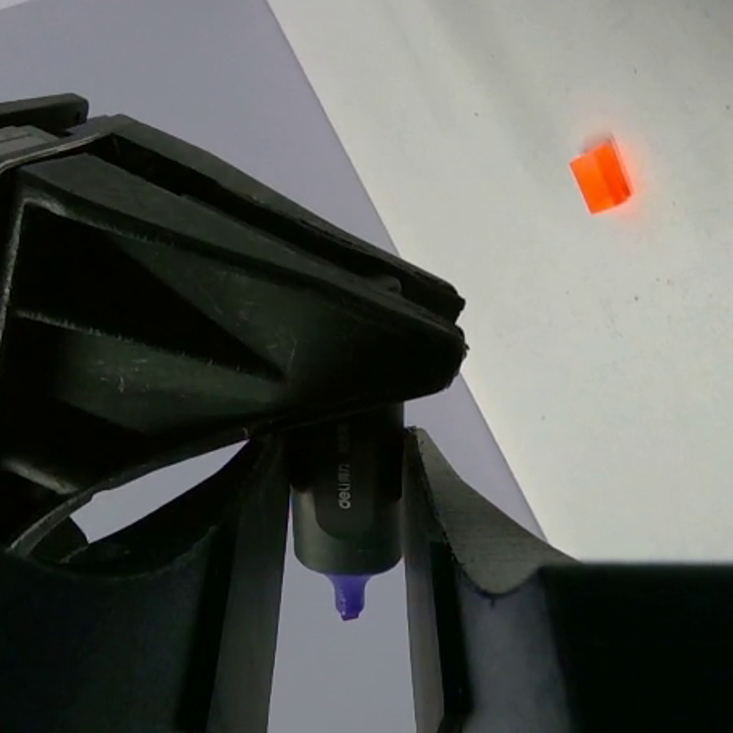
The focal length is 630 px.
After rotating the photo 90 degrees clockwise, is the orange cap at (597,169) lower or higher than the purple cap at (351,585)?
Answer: Lower
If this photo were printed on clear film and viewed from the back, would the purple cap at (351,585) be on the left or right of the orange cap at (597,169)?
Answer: Right
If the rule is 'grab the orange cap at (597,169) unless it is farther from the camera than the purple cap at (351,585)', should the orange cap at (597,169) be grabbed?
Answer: No
